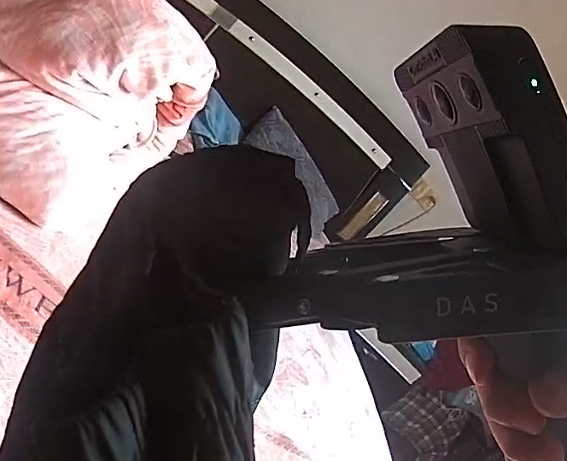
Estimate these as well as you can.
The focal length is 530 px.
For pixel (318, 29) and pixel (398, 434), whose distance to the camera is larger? Pixel (398, 434)
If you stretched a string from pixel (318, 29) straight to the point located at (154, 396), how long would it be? 6.7ft
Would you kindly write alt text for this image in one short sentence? A black handheld gripper device holds up a dark piece of fabric over a bed with pink bedding.
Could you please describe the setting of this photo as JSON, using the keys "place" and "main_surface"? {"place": "indoors, apparently a bedroom", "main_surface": "a bed with pink and white bedding"}
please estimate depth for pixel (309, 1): 6.3ft
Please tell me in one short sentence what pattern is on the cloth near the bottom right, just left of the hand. The cloth has a plaid pattern.
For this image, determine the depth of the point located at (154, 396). 0.3ft
